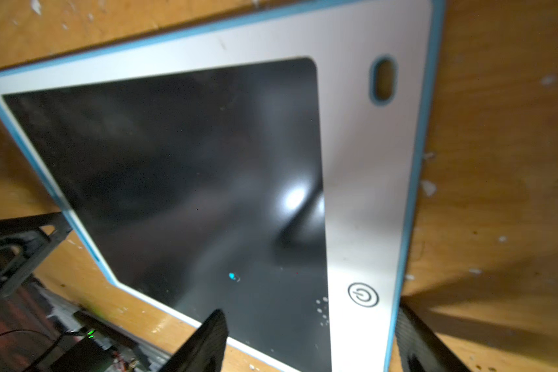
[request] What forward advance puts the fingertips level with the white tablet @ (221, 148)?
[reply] 0.9 in
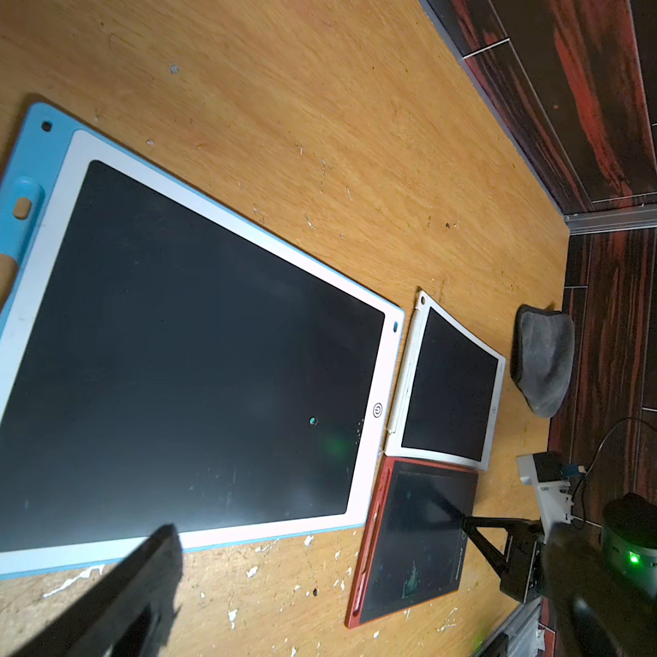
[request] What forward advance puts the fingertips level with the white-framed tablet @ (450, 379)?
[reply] 12.3 in
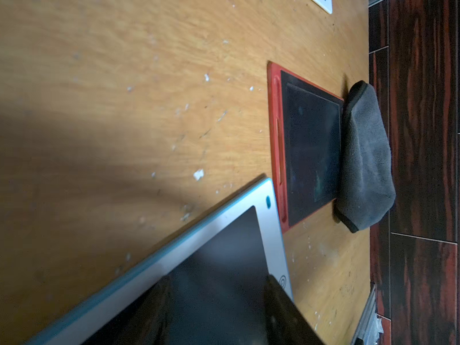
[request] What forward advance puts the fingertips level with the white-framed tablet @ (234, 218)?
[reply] 1.6 in
